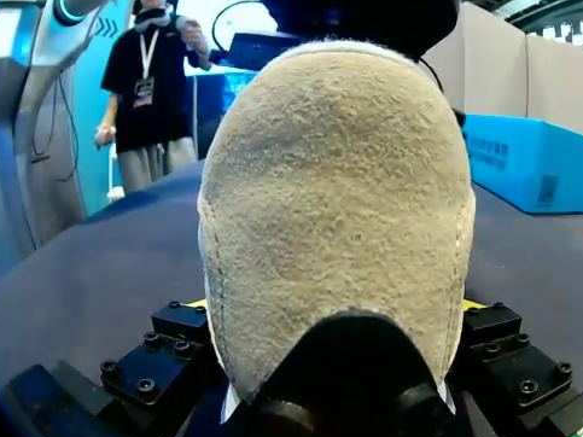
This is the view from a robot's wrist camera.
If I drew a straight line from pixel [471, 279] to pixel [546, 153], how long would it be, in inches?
10.2 inches
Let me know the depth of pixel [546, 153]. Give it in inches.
8.2 inches
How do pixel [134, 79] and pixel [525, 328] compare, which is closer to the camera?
Pixel [525, 328]
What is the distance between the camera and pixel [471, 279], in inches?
6.1 inches
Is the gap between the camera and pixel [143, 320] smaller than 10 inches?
Yes
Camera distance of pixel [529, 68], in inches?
43.7 inches
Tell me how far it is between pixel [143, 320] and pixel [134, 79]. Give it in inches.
38.3 inches
